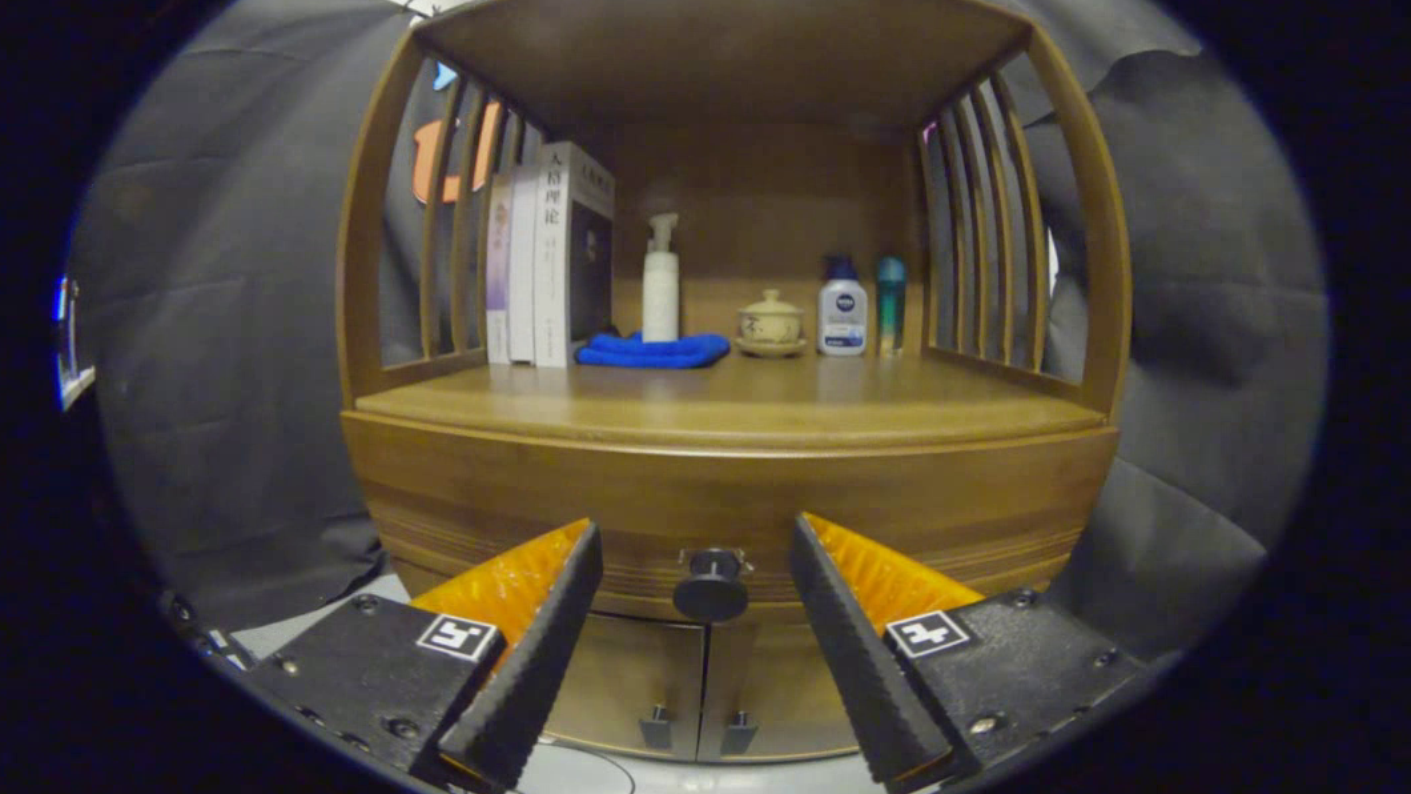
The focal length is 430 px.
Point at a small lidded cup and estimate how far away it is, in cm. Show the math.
Location: (771, 324)
Edges: (736, 323), (803, 323)
Span in pixels = 803 - 736 = 67 px
Actual span: about 7.6 cm
Distance from the camera = focal length * actual span / span in pixels = 430 * 7.6 / 67 = 48.8 cm
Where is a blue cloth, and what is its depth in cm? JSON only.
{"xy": [651, 351], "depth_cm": 43.7}
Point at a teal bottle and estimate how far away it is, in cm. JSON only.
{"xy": [891, 301], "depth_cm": 50.9}
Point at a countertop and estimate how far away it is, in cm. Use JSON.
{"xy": [728, 401], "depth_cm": 29.2}
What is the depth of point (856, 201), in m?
0.517
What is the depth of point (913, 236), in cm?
51.3
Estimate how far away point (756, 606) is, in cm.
21.7
